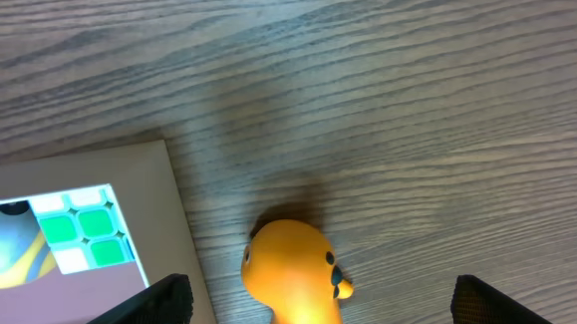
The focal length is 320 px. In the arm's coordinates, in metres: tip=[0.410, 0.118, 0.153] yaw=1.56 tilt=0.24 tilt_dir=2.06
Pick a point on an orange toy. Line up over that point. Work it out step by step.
Orange toy: at (293, 279)
Going straight down, the gripper lands at: (272, 157)
Offset right in the picture ≈ 0.007 m
Offset up in the picture ≈ -0.066 m
Picture right, in the arm's axes = (cos(yaw), sin(yaw)) = (cos(1.56), sin(1.56)) = (0.011, 1.000)
Picture up, in the arm's axes = (-sin(yaw), cos(yaw)) = (-1.000, 0.011)
Move = offset right * picture right + offset up * picture up = 0.007 * (0.011, 1.000) + (-0.066) * (-1.000, 0.011) = (0.066, 0.006) m
Target = tip + move = (0.410, 0.118) + (0.066, 0.006) = (0.476, 0.124) m
Length of the move = sqrt(0.066^2 + 0.006^2) = 0.066 m
Lined up to begin with (within 0.02 m)? 0.066 >= 0.02, so no
